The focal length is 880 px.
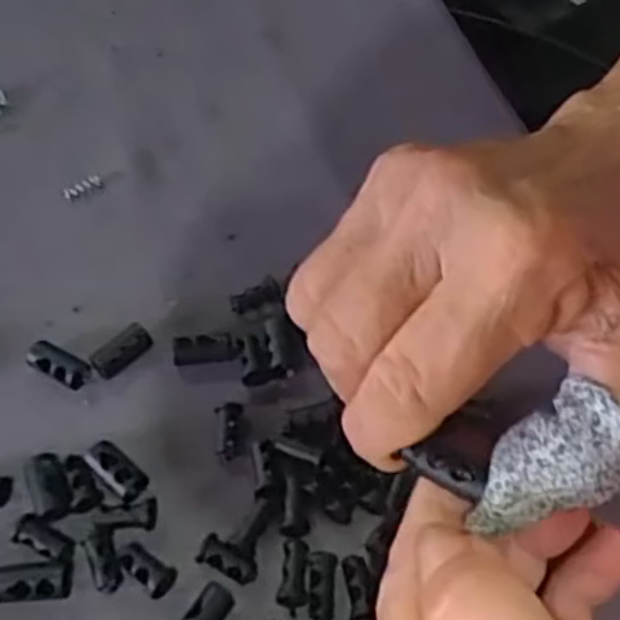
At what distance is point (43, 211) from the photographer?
32.4 cm

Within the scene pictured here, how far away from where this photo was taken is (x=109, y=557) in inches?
9.93

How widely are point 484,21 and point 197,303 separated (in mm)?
357

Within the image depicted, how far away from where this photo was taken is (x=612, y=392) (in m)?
0.20

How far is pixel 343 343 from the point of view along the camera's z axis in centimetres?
20.7

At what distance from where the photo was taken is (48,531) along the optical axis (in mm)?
258

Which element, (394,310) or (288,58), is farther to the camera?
(288,58)

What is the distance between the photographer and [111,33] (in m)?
0.37

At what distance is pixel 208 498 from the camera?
0.872 ft

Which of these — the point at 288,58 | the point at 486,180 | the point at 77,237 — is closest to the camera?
the point at 486,180

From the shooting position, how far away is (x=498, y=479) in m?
0.20

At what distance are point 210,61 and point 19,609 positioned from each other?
0.718 ft

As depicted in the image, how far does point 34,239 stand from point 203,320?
0.228ft

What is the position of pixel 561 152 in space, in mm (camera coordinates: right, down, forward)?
(65, -41, 219)

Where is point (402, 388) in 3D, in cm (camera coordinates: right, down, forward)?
(2.1, 1.7, 19.7)

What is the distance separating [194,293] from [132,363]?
0.03m

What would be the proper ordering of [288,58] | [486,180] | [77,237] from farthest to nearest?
1. [288,58]
2. [77,237]
3. [486,180]

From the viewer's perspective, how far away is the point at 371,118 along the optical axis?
35.1 centimetres

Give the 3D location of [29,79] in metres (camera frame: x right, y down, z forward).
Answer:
(-0.111, -0.092, 0.356)

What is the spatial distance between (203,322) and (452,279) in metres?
0.12

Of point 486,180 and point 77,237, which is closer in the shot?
point 486,180

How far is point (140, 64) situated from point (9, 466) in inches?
6.96
